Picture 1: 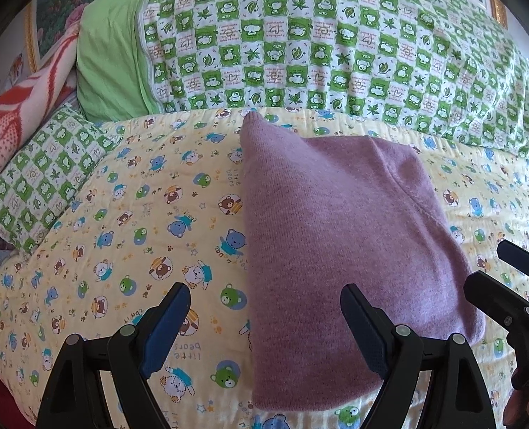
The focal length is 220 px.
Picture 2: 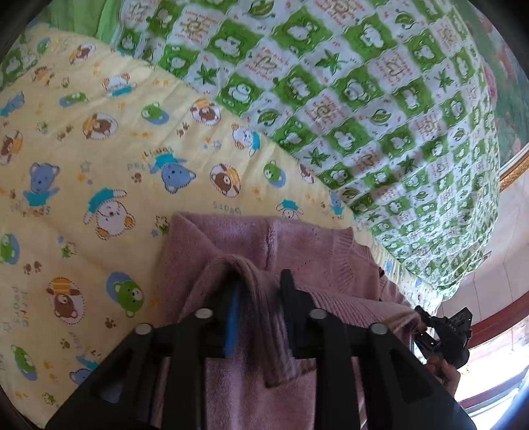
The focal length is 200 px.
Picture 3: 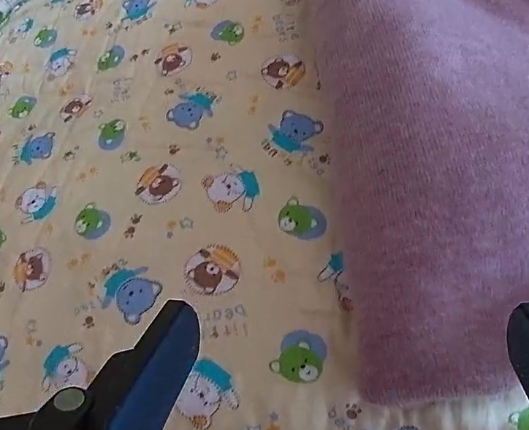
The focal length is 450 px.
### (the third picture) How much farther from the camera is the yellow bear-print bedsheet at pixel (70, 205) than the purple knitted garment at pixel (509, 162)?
4.3in

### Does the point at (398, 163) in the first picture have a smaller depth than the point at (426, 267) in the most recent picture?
no

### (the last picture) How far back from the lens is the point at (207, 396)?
7.8in

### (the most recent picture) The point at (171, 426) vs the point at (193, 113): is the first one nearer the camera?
yes

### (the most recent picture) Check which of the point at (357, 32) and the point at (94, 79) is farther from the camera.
the point at (94, 79)

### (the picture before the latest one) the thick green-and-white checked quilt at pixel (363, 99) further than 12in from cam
no

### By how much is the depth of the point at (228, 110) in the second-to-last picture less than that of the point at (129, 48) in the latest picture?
6.4in

